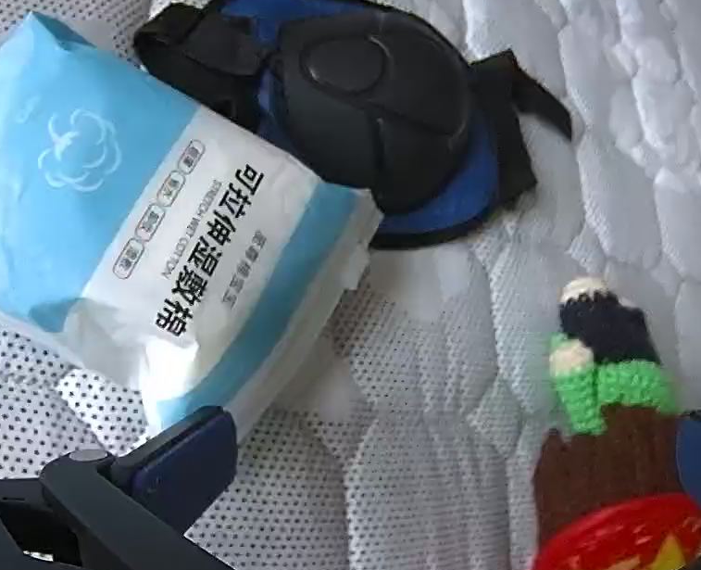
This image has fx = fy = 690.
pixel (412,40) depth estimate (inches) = 9.0
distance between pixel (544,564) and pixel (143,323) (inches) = 6.2
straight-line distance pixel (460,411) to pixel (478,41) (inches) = 6.5
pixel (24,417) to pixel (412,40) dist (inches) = 6.7
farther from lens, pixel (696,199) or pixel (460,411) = pixel (696,199)
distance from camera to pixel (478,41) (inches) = 11.7
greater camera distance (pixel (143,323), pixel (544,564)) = pixel (544,564)
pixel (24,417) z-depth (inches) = 6.2
